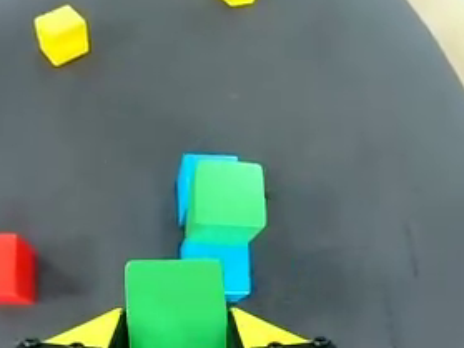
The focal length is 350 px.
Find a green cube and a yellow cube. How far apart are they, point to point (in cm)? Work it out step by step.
Green cube: at (175, 297), depth ≈ 9.6 cm
Yellow cube: at (62, 30), depth ≈ 22.3 cm
Difference across the image ≈ 16.7 cm
Depth difference = 22.3 - 9.6 = 12.7 cm
Total distance = sqrt(difference across the image^2 + depth difference^2) = sqrt(16.7^2 + 12.7^2) = 21.0 cm
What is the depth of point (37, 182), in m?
0.199
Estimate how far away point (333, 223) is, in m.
0.209
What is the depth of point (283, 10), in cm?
30.8
